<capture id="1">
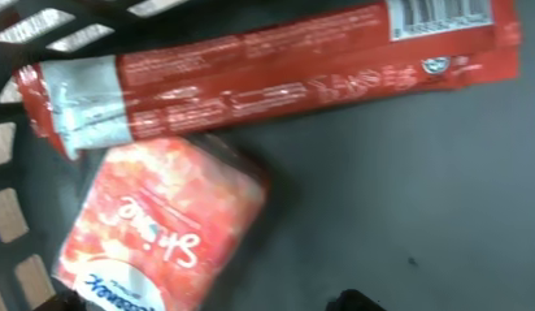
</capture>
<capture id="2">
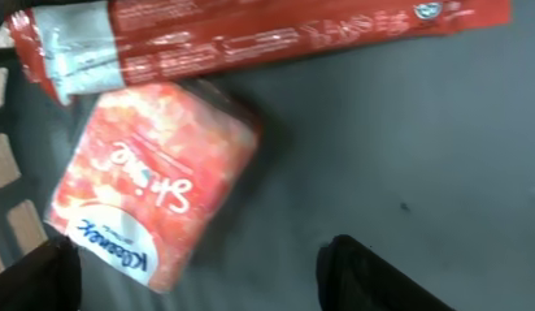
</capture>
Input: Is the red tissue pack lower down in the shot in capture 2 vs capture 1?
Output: no
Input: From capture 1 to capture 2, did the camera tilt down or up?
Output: down
